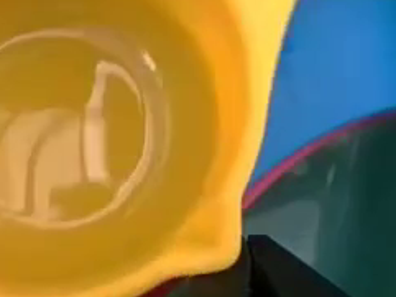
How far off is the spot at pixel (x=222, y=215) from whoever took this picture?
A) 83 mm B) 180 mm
A)
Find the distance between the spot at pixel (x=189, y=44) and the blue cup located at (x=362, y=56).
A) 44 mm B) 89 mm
A)
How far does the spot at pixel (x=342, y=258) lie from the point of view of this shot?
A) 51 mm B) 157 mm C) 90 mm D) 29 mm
B)
